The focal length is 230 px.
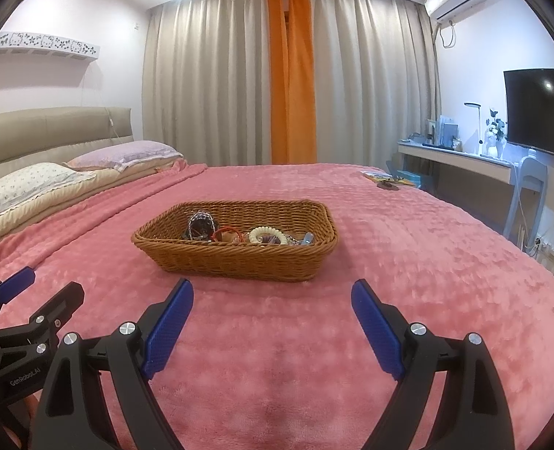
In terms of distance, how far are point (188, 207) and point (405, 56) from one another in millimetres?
2545

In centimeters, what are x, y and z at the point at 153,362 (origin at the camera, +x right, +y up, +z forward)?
(-4.3, -4.8, 6.0)

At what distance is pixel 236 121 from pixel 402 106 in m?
1.645

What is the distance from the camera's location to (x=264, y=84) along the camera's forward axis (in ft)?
5.837

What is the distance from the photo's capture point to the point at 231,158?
205.1 centimetres

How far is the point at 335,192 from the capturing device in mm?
717

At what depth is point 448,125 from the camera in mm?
1495

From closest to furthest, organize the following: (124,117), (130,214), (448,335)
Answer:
(448,335), (130,214), (124,117)

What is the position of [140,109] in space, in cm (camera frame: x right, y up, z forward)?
(-146.0, 123.6, 186.0)

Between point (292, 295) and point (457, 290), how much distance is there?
0.234 meters

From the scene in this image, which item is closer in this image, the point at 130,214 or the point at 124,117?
the point at 130,214

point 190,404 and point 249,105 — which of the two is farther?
point 249,105

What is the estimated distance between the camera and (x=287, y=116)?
1.870m

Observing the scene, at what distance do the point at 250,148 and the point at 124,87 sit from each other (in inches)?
57.95

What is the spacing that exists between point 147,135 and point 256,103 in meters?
1.237

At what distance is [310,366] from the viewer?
0.536 ft

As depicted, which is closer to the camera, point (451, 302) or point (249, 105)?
point (451, 302)

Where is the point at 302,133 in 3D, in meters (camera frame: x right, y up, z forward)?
(0.240, 0.838, 1.947)

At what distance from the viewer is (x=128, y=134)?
1.491m

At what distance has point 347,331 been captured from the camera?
19.9 centimetres

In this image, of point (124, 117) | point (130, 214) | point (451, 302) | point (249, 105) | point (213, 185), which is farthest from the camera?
point (249, 105)

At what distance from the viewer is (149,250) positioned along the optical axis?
0.274m

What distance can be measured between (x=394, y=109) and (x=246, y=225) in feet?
7.067
